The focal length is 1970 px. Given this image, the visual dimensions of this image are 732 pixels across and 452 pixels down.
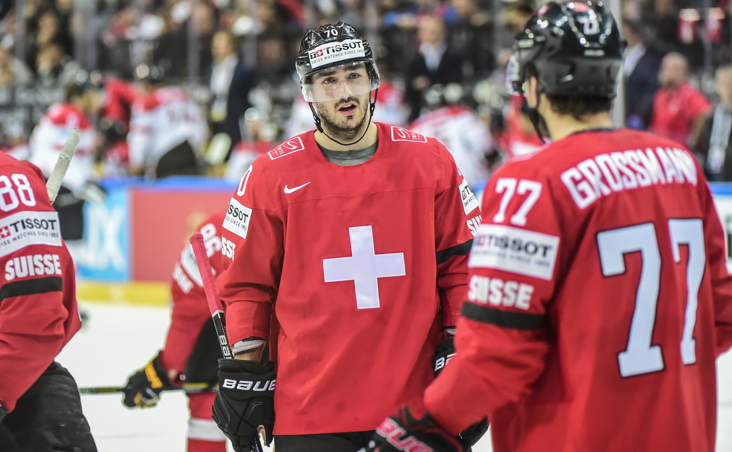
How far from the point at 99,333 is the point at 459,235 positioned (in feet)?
32.7

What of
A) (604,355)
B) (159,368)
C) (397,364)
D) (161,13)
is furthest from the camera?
(161,13)

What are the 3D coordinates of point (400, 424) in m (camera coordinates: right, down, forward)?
(0.06, 0.37, 3.69)

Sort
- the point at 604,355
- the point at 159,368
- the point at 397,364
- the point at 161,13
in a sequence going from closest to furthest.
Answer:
the point at 604,355
the point at 397,364
the point at 159,368
the point at 161,13

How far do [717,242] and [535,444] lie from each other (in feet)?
1.88

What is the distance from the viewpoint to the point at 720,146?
1498cm

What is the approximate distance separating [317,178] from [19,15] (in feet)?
73.2

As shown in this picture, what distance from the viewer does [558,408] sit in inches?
144

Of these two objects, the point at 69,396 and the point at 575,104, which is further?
the point at 69,396

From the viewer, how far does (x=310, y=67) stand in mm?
5316

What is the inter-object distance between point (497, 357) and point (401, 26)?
17.7 metres

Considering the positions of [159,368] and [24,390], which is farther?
[159,368]

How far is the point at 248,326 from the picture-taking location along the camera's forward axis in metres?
5.07

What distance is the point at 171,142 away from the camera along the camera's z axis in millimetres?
21766

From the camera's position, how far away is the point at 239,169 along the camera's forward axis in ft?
64.8

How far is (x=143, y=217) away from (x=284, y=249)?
1333 cm

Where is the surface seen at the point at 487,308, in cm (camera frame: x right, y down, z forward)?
(22, 15, 352)

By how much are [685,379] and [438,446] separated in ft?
1.55

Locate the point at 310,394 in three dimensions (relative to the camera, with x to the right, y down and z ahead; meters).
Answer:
(-0.14, 0.42, 4.92)

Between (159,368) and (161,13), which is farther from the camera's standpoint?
(161,13)

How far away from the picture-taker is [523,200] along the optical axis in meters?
3.51

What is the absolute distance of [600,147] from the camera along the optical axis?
362 cm

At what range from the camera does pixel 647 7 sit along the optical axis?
1762 cm
